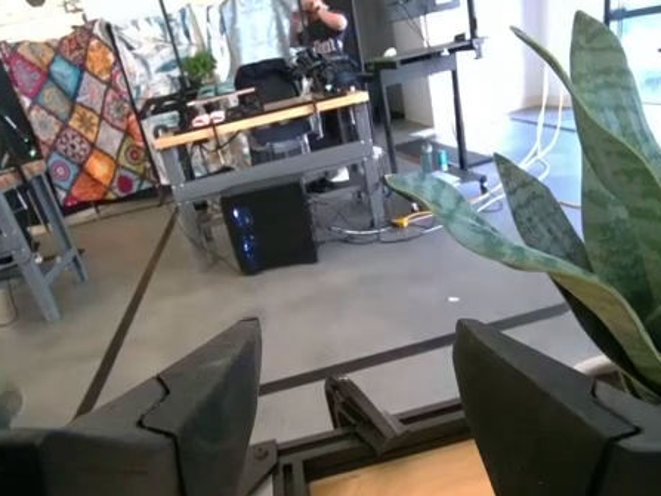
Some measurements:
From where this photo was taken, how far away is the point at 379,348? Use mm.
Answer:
2003 mm
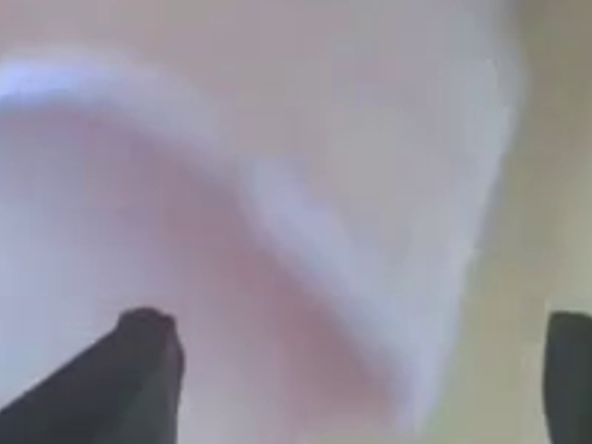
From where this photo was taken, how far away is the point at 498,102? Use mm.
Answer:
242 mm
